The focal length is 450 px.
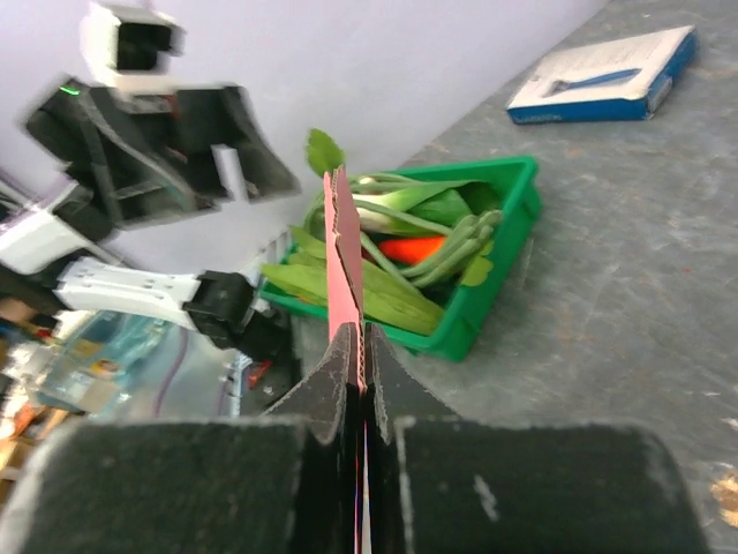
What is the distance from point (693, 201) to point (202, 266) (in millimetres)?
826

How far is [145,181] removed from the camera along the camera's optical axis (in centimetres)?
33.4

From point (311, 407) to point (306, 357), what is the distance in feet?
1.809

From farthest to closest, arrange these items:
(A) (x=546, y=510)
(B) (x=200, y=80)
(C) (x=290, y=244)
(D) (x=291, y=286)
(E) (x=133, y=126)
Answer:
(C) (x=290, y=244), (B) (x=200, y=80), (D) (x=291, y=286), (E) (x=133, y=126), (A) (x=546, y=510)

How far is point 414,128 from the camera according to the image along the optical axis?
2.695 feet

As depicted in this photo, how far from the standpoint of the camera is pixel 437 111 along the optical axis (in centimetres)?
80.9

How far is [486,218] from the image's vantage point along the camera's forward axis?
0.432 m

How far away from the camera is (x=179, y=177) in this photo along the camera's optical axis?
318 millimetres

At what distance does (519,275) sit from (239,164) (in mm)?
303

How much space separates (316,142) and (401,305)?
0.368 meters

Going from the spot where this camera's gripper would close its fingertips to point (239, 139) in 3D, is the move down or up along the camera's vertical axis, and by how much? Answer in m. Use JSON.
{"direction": "up", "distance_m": 0.126}

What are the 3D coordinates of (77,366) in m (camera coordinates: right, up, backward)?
(-0.559, -0.171, -0.862)

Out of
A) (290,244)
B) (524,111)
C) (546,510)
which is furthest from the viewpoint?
(290,244)

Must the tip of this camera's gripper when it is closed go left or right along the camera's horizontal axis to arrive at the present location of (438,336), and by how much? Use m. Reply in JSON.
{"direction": "right", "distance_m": 0.068}

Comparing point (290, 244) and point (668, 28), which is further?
point (290, 244)

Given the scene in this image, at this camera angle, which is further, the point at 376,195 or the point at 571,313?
the point at 376,195

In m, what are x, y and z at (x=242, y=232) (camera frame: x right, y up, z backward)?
(-0.249, 0.090, -0.904)

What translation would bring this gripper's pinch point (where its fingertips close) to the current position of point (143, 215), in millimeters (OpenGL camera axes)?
(-170, 66, -197)

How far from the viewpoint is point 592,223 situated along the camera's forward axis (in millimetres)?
460

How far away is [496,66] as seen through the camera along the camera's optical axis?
780 millimetres

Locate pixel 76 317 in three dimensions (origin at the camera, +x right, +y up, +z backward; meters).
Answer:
(-0.909, -0.126, -1.398)

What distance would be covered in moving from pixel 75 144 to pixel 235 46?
0.437 metres

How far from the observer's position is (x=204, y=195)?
33.6 cm

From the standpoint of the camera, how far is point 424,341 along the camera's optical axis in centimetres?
41.7

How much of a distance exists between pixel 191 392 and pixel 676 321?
690 millimetres

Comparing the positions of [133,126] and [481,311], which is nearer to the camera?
[133,126]

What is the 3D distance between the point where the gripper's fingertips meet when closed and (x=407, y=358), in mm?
366
